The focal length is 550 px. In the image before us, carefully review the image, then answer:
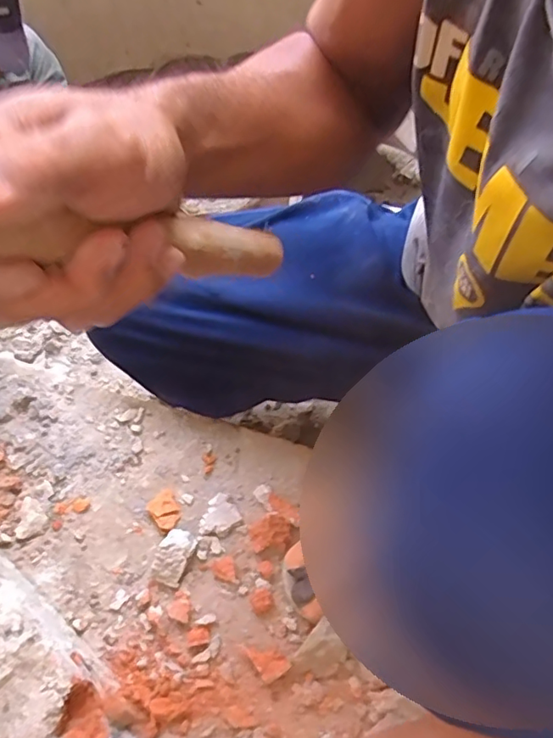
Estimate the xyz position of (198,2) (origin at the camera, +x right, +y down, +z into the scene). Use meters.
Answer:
(-0.209, -0.974, 1.457)

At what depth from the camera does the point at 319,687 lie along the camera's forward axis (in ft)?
1.77

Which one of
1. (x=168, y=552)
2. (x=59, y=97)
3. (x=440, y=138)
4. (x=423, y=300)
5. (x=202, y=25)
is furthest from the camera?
(x=202, y=25)

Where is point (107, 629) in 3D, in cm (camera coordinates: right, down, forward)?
(-16.6, 25.6, 53.7)

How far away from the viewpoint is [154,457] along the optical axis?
0.60 m

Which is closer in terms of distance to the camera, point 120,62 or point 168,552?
point 168,552

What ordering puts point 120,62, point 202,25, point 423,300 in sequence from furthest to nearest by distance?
point 120,62 > point 202,25 > point 423,300

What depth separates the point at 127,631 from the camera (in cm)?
54.2

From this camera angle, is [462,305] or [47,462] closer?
[462,305]

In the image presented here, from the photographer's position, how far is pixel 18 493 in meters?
0.57

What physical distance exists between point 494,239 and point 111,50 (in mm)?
1765

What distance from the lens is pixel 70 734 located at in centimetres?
44.8

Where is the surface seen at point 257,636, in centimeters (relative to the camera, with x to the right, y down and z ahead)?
(-1.9, 26.9, 55.0)

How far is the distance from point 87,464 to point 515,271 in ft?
1.58

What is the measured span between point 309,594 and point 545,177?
443 mm

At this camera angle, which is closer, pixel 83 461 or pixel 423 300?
pixel 423 300

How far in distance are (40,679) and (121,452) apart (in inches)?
8.89

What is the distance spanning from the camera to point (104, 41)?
162.0 centimetres

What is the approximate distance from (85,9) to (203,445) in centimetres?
149.0

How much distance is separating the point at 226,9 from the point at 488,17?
4.809ft

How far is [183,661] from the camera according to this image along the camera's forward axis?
538 mm

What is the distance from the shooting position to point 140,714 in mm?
513

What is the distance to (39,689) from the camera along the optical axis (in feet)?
1.43
